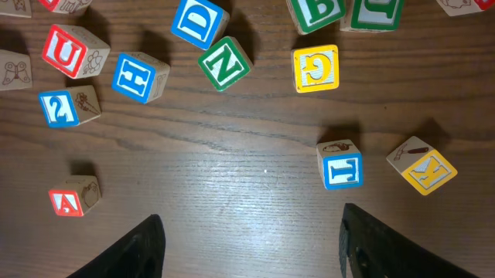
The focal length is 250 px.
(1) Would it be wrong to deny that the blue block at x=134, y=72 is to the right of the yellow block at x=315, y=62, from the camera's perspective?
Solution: No.
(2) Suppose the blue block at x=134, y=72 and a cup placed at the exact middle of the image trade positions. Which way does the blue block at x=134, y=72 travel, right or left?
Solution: Right.
